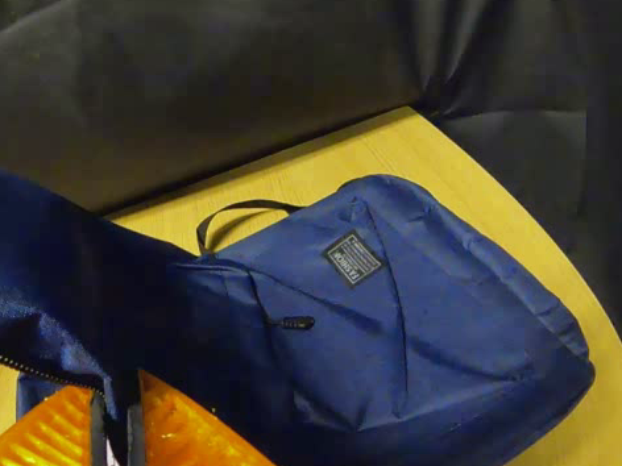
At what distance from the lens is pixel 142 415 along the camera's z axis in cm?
10.9

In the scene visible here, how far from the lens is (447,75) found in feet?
1.730

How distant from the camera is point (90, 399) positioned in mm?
107

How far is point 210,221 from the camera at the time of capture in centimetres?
47.5

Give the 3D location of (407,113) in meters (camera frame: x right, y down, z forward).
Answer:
(0.140, -0.168, 0.539)

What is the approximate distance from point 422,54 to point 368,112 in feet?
0.379

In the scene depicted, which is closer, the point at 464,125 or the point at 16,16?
the point at 16,16

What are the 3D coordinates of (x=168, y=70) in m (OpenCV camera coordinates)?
(-0.134, -0.187, 0.381)

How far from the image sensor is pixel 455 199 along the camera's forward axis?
1.375ft

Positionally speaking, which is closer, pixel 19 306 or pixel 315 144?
pixel 19 306

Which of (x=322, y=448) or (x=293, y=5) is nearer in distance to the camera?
(x=322, y=448)

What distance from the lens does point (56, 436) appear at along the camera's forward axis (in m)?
0.085

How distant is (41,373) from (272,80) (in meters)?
0.413

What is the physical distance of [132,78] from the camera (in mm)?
372

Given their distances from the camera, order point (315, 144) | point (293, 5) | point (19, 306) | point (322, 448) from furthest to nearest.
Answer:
point (315, 144), point (293, 5), point (322, 448), point (19, 306)

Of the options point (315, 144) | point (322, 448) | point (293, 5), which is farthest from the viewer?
point (315, 144)

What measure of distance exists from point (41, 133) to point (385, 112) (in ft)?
1.418

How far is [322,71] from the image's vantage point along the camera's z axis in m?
0.456

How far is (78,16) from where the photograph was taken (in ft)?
0.990

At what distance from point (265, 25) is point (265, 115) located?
0.120 metres

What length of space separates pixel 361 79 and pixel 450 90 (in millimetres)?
151

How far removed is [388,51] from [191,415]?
486 mm

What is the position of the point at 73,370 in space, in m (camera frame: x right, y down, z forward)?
(-0.067, 0.050, 0.107)
